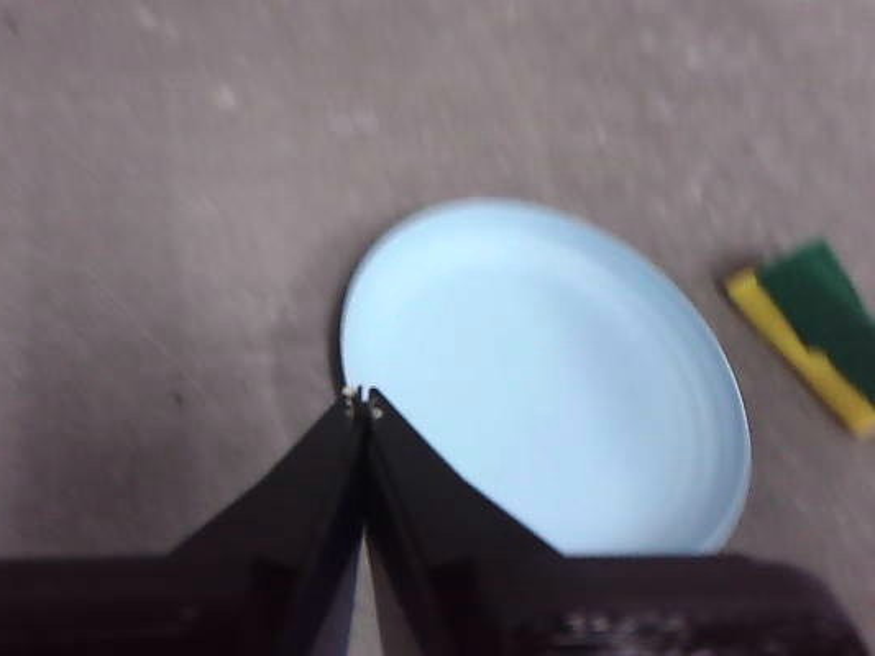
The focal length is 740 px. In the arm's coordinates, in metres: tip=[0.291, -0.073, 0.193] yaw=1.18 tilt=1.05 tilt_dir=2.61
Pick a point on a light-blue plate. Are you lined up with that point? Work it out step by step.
Light-blue plate: at (542, 379)
Spot straight below the gripper: (245, 644)
Offset right in the image ≈ 0.133 m
Offset up in the image ≈ 0.122 m
Image right, in the arm's axes = (cos(yaw), sin(yaw)) = (cos(1.18), sin(1.18)) = (0.381, 0.925)
Image up, in the arm's axes = (-sin(yaw), cos(yaw)) = (-0.925, 0.381)
Move = offset right × image right + offset up × image up = 0.133 × (0.381, 0.925) + 0.122 × (-0.925, 0.381) = (-0.062, 0.170) m
New position = tip + move = (0.291, -0.073) + (-0.062, 0.170) = (0.229, 0.097) m
Length of the move = √((-0.062)² + 0.170²) = 0.181 m
Lined up (within 0.02 m)? 0.181 ≥ 0.02, so no
